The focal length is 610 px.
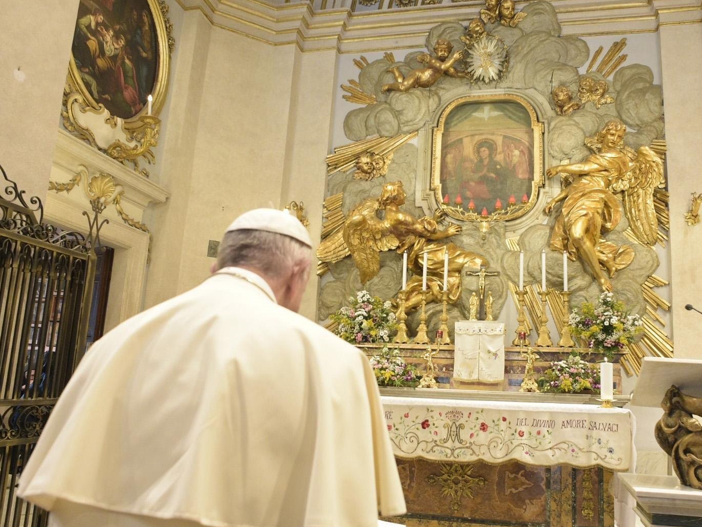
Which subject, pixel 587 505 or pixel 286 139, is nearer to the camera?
pixel 587 505

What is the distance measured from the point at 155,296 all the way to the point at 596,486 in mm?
5882

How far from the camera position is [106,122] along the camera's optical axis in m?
7.49

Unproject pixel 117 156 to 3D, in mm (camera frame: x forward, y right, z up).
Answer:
(7642, -2794, 1274)

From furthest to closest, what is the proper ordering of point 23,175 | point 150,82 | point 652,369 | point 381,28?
point 381,28
point 150,82
point 23,175
point 652,369

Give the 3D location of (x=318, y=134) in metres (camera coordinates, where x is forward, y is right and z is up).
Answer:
(9.64, -0.49, 2.00)

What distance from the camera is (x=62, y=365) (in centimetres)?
417

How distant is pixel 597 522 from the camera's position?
435 cm

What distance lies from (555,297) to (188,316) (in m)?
7.21

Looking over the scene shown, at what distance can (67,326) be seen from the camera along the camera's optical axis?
4.27m

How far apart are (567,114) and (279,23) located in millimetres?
4806

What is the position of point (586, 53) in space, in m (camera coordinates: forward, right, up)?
(8.99, 3.54, 3.16)

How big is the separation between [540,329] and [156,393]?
7.00m

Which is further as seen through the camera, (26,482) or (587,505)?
(587,505)

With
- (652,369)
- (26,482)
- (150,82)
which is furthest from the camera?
(150,82)

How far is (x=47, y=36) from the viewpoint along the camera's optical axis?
14.8 ft

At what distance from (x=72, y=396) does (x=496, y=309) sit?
23.6ft

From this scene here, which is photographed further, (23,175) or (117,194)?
(117,194)

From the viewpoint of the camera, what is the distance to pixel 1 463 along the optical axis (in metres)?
3.82

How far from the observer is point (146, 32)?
8453 mm

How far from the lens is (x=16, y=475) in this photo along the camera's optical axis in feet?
12.5

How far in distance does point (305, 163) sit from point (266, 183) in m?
0.69

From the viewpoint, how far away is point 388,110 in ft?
31.7
